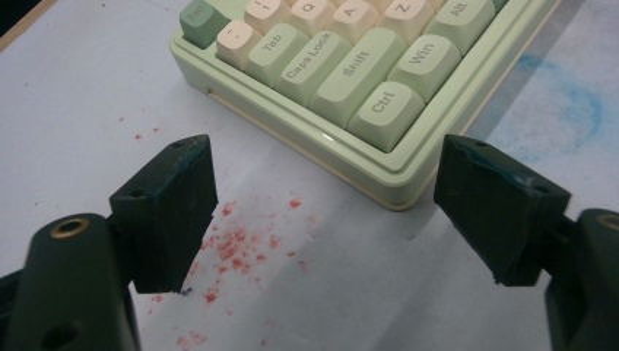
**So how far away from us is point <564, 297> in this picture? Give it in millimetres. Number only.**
65

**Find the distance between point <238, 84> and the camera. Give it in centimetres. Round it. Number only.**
14

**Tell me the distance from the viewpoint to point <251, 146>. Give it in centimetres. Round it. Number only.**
15

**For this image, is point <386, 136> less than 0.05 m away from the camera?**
No.

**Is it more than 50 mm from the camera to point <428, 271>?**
Yes.

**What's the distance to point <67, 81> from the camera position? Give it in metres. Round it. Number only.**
0.23

